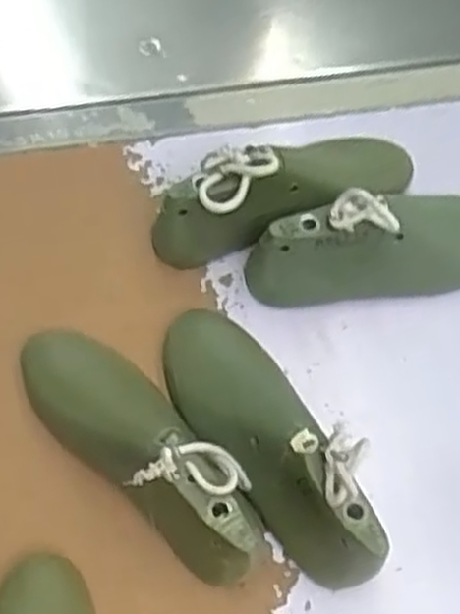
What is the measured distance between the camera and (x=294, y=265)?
23.30 inches

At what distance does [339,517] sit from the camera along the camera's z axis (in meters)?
0.464

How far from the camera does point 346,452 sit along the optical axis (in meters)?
0.467

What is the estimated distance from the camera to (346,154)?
0.665 meters

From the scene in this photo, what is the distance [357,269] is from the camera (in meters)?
0.605

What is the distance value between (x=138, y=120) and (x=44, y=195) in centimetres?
11.3

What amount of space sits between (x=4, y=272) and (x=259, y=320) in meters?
0.214

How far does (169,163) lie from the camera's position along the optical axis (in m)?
0.679

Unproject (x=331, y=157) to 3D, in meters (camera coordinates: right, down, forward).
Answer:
(0.081, -0.117, 0.660)

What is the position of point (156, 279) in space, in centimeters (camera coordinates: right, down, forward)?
(-6.1, -2.0, 62.1)

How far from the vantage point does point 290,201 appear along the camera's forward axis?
61.5 centimetres

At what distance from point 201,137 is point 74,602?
1.374 ft

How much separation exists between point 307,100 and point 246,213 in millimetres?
159

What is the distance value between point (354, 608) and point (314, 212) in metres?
0.287

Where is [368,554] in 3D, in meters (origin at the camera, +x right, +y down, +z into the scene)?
(0.089, 0.158, 0.466)

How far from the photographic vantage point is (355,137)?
0.691 meters

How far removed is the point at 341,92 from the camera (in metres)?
0.724

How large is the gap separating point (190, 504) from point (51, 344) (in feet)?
0.557
